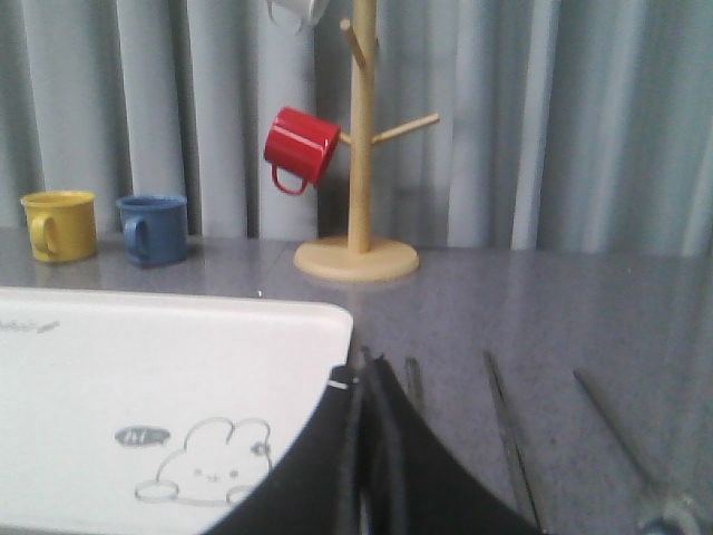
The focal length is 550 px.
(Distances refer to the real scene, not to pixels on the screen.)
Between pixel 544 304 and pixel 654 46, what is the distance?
1.187 ft

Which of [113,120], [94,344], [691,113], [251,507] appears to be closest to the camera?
[251,507]

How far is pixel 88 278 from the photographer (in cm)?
57.9

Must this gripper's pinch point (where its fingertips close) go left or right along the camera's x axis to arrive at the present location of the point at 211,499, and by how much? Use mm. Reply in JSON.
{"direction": "left", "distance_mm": 73}

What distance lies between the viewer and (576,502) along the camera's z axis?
28.0cm

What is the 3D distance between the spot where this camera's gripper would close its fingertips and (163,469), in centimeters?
22.0

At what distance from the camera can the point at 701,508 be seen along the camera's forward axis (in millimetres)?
276

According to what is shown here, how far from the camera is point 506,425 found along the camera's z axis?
1.115ft

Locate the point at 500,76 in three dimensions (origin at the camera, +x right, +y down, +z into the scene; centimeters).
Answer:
(18.1, -21.8, 67.6)

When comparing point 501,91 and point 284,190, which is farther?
point 501,91

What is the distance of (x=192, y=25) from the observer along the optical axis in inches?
26.42

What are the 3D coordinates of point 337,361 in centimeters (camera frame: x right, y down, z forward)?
(-1.2, 8.0, 40.9)

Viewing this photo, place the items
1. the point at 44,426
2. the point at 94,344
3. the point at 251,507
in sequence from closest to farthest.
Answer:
the point at 251,507, the point at 44,426, the point at 94,344

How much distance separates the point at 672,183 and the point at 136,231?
2.131 ft

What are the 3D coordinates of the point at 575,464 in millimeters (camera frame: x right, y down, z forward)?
(123, 116, 307)

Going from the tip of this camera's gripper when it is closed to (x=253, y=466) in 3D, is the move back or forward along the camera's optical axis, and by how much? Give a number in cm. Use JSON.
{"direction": "forward", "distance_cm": 18.0}

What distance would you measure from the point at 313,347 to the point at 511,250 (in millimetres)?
392

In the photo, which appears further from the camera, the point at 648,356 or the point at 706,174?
the point at 706,174

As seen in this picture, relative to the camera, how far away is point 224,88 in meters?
0.696

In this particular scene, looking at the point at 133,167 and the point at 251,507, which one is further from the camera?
the point at 133,167

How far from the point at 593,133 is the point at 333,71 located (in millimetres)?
335

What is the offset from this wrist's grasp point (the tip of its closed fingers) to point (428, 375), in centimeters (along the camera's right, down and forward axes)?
(5.2, 5.5, 28.2)

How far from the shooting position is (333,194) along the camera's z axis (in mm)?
739

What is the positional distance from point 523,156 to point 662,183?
0.184m

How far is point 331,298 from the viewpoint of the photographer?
0.541 metres

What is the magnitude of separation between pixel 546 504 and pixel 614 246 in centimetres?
53.1

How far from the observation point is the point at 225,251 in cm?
68.6
